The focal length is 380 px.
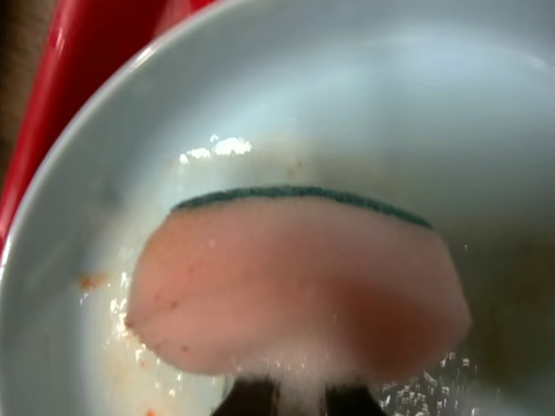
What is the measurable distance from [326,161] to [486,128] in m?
0.037

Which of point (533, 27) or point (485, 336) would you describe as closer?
point (533, 27)

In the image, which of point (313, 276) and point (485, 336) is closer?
point (313, 276)

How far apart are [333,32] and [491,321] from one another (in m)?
0.080

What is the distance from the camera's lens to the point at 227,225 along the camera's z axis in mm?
75

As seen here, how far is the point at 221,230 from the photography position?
0.245 feet

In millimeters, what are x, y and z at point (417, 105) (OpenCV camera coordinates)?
(30, -22, 79)

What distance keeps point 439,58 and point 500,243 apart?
0.046m

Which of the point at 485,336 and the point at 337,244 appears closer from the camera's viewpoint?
the point at 337,244

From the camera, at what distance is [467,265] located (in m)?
0.088

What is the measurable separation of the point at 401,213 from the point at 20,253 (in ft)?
0.260

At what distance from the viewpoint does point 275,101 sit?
79mm

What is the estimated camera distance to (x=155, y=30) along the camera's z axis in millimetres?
81

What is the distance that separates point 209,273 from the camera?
0.241ft

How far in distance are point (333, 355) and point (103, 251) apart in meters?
0.054

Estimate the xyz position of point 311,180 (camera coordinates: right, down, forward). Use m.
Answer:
(0.008, -0.006, 0.082)

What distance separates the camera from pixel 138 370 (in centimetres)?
9.0

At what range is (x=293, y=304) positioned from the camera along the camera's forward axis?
7.0 cm

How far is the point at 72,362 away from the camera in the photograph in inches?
3.46

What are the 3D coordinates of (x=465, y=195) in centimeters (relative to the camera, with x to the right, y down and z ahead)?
(4.4, -0.3, 8.4)

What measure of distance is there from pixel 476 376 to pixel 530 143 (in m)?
0.061
